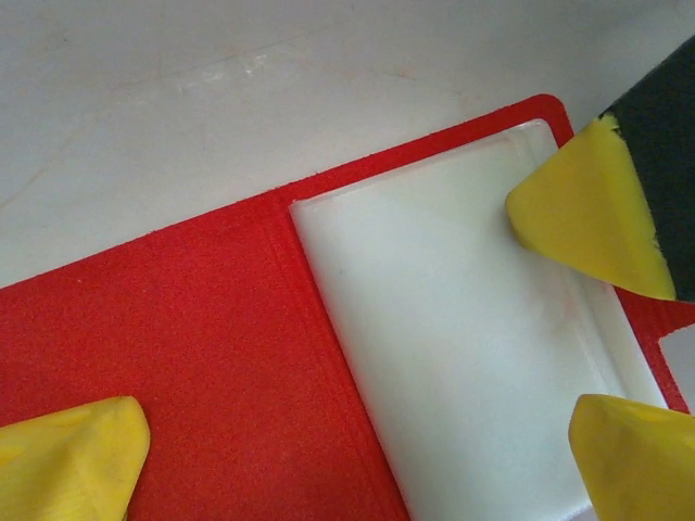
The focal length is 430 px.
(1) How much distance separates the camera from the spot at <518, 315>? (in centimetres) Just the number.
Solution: 11.7
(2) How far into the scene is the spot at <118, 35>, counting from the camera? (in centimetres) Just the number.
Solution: 10.3
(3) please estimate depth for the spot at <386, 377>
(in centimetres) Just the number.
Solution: 10.9
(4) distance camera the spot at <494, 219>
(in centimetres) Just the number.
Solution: 11.8
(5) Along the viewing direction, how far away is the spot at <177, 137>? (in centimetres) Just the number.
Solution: 10.4
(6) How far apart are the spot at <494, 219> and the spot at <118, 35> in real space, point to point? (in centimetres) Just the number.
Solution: 10.7
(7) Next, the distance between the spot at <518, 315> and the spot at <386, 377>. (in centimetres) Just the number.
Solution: 4.1
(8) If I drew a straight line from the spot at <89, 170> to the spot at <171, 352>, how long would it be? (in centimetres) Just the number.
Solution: 4.6
